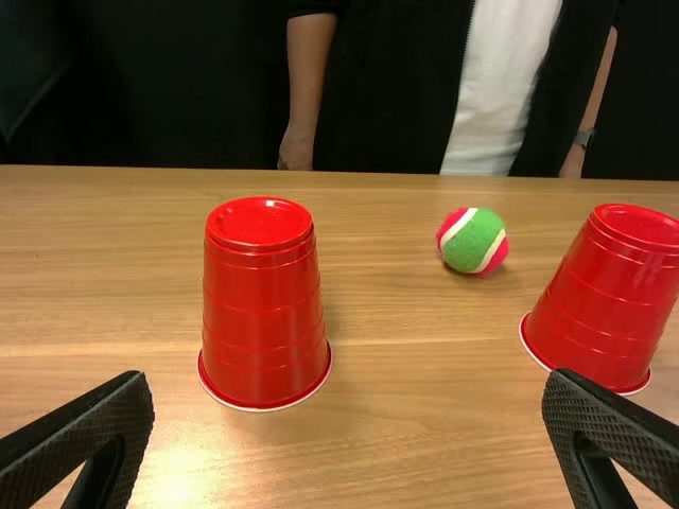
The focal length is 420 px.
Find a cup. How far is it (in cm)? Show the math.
Position in the image: (265, 355)
Edges: (264, 197), (264, 410)
Size in the image = 410 - 197 = 213 px
Actual size ≈ 13.5 cm
Distance = focal length × actual size / size in the image = 420 × 13.5 / 213 = 26.6 cm
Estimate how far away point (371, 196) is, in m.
0.551
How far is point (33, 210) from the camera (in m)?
0.454
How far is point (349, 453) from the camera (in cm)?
24.2
